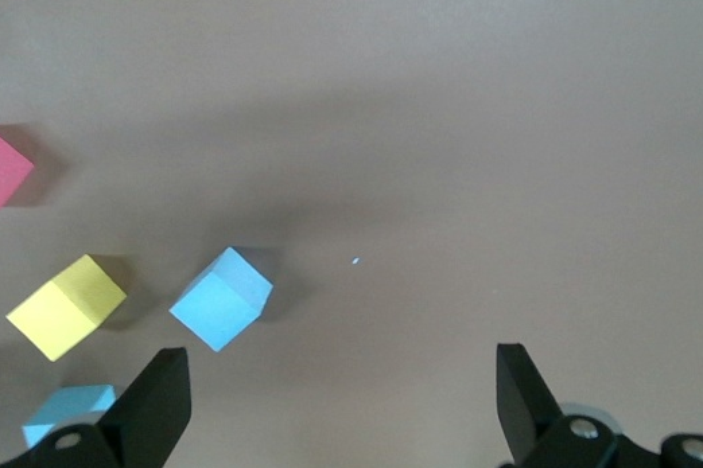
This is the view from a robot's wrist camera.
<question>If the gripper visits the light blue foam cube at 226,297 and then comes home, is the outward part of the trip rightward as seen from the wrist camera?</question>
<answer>no</answer>
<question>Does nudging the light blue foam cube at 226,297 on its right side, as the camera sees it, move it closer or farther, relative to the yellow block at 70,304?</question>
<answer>closer</answer>
